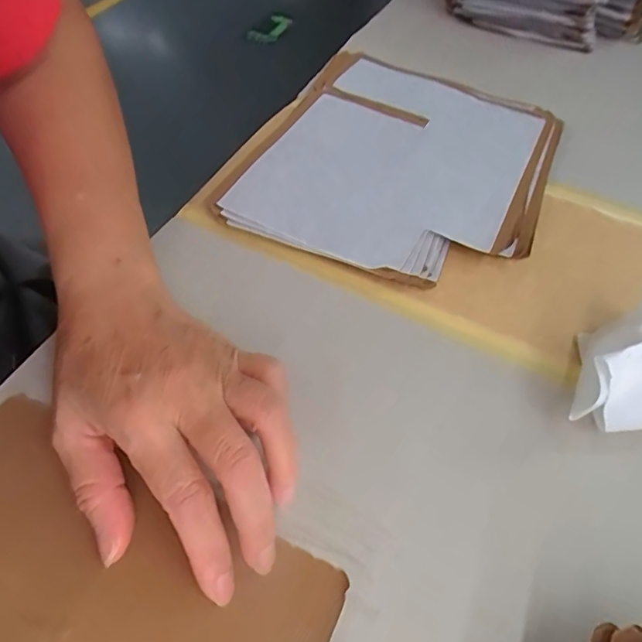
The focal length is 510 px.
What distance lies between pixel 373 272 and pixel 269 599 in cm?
19.2

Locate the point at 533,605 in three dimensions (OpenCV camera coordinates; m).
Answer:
(0.102, 0.136, 0.246)

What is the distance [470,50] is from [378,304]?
14.84 inches

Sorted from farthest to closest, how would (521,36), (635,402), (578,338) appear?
1. (521,36)
2. (578,338)
3. (635,402)

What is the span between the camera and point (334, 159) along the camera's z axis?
381 mm

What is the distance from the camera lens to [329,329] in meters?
0.318

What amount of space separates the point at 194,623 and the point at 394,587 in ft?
0.287

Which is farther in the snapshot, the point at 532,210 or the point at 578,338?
the point at 532,210

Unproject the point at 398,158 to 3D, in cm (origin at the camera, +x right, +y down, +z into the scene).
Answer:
(5.8, -12.2, 38.4)

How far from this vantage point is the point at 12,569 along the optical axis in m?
0.217

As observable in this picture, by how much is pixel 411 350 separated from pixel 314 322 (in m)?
0.063

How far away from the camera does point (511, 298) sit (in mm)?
335

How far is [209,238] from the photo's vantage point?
0.345 meters

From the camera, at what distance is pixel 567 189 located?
400mm

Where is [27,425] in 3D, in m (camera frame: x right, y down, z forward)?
(-0.141, 0.050, 0.247)

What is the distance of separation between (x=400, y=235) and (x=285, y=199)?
0.082 m

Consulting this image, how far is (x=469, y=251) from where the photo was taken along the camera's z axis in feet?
1.138

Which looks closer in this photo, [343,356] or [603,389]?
[603,389]

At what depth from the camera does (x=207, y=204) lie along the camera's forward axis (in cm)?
34.9

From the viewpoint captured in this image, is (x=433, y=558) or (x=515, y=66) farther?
(x=515, y=66)

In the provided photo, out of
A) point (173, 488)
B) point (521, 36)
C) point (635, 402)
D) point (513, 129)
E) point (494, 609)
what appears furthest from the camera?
point (521, 36)

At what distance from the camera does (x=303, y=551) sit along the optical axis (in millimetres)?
235

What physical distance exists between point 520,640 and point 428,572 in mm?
52
